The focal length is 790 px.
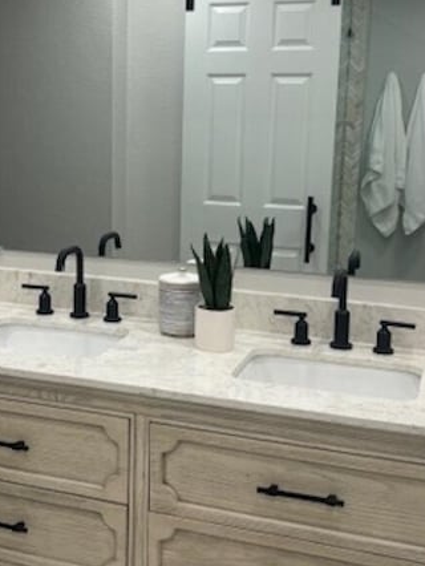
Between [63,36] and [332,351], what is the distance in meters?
1.19

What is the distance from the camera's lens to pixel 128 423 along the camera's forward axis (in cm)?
180

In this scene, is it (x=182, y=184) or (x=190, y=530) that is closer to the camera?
(x=190, y=530)

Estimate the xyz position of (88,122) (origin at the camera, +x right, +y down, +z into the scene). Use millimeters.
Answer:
(-369, -477, 2294)

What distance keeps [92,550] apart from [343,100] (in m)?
1.29

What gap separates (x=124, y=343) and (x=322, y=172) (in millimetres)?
700

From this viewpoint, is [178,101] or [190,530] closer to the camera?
[190,530]

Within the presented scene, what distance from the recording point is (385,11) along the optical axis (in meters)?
2.01

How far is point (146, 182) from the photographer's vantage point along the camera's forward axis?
2269 millimetres

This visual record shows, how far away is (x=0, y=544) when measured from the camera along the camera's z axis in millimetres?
1954

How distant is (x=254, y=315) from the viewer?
225cm

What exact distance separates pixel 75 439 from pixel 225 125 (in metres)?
0.94

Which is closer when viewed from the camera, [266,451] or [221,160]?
[266,451]

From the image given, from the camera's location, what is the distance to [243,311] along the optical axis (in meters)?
2.25

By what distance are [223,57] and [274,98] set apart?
0.60 ft

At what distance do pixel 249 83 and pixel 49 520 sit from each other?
124 centimetres

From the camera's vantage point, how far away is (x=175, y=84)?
2192 millimetres

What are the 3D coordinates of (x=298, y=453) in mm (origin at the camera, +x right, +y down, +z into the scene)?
(177, 356, 1717)

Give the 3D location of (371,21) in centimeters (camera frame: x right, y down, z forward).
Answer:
(41, -67, 203)

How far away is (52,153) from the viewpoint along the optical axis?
7.70 feet

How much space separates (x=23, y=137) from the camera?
7.74 ft
